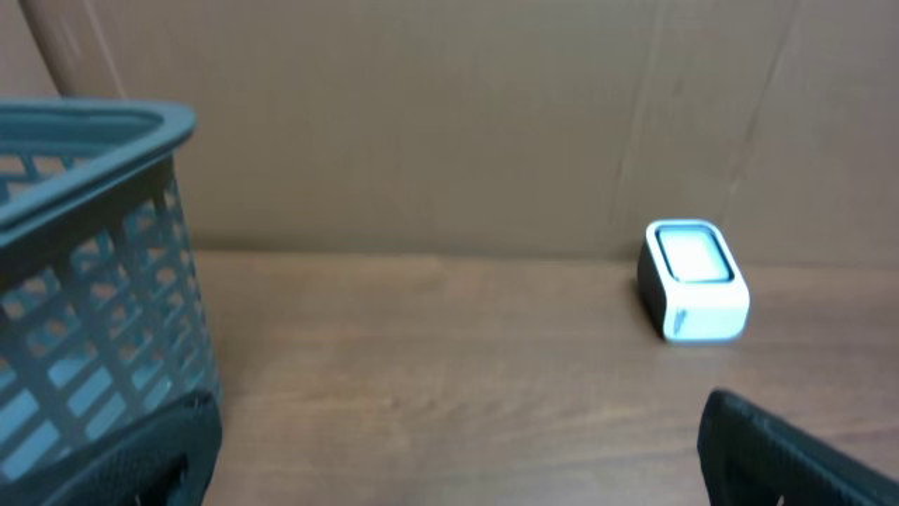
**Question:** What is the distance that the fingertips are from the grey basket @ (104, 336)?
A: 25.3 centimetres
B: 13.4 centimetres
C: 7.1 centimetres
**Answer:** A

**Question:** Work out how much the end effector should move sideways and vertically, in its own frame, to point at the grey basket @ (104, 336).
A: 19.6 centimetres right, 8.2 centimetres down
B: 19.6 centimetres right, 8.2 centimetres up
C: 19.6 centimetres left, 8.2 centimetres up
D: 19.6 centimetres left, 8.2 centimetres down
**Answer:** D

